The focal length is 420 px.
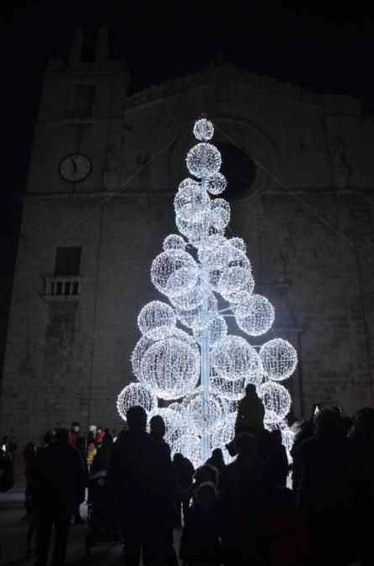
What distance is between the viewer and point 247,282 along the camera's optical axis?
742 cm

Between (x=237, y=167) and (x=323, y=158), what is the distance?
3.18m

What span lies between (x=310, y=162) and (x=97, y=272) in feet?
28.7

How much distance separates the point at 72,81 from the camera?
17483mm

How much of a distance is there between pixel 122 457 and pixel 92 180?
14.0m

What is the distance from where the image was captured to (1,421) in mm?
13087

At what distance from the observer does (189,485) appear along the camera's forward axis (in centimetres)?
537

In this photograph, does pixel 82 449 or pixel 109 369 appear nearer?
pixel 82 449

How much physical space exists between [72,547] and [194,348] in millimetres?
3222

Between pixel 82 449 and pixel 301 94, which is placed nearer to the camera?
pixel 82 449

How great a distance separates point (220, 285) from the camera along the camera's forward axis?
292 inches

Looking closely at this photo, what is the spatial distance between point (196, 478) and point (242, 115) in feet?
48.2

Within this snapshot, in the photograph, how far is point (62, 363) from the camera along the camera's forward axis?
13532 mm

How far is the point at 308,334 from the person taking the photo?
13354 mm

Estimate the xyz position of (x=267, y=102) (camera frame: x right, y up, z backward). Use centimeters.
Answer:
(313, 702, -1638)

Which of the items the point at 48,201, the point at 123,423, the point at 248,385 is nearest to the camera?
the point at 248,385

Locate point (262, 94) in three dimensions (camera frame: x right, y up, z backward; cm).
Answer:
(295, 735, -1646)

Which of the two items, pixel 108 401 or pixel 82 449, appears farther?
pixel 108 401

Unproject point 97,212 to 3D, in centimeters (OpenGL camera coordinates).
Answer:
(-326, 254, -1528)

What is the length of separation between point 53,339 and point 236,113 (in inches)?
422

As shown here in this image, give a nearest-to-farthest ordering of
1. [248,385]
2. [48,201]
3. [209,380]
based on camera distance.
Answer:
1. [248,385]
2. [209,380]
3. [48,201]

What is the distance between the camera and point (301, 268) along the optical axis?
1410 cm

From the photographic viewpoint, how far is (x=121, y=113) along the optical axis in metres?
16.6
